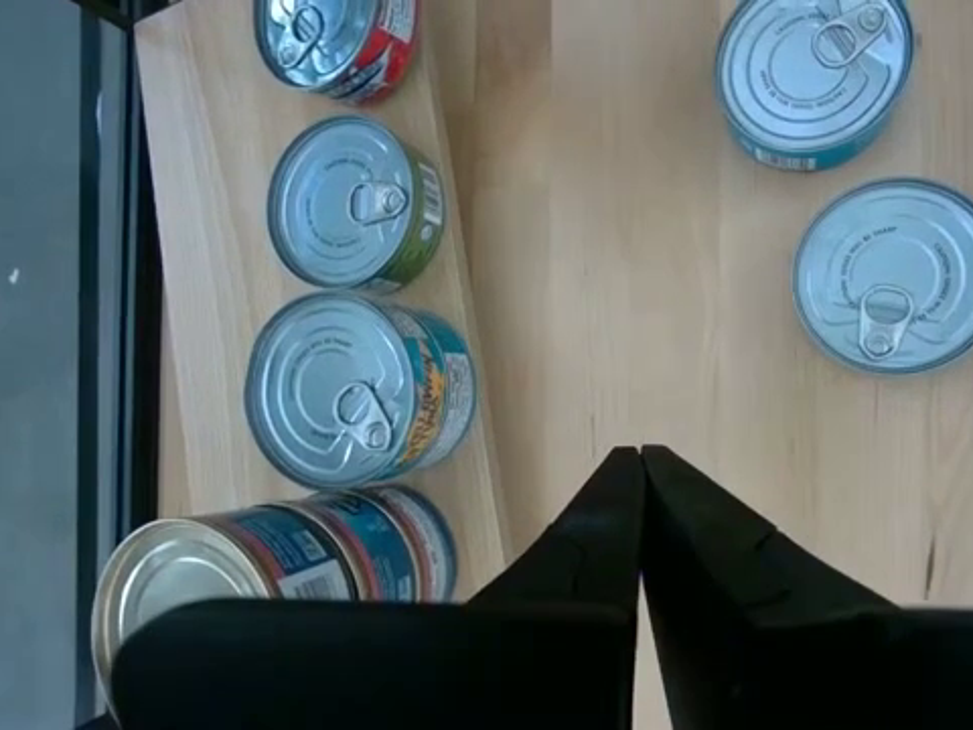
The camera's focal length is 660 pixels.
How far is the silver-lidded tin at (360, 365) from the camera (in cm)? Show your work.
Real size ≈ 7.9 cm
Edges: (360, 299), (360, 485)
Size in the image = 485 − 299 = 186 px
Depth = focal length × real size / size in the image = 660 × 7.9 / 186 = 28.0 cm
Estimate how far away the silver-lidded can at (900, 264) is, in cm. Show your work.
Real size ≈ 8.5 cm
Edges: (900, 179), (900, 374)
Size in the image = 374 − 179 = 195 px
Depth = focal length × real size / size in the image = 660 × 8.5 / 195 = 28.8 cm
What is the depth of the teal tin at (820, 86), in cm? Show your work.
Real size ≈ 8.1 cm
Edges: (716, 86), (903, 86)
Size in the image = 903 − 716 = 187 px
Depth = focal length × real size / size in the image = 660 × 8.1 / 187 = 28.6 cm
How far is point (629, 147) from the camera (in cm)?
35.3
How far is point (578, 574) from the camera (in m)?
0.07
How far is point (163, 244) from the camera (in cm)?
39.3
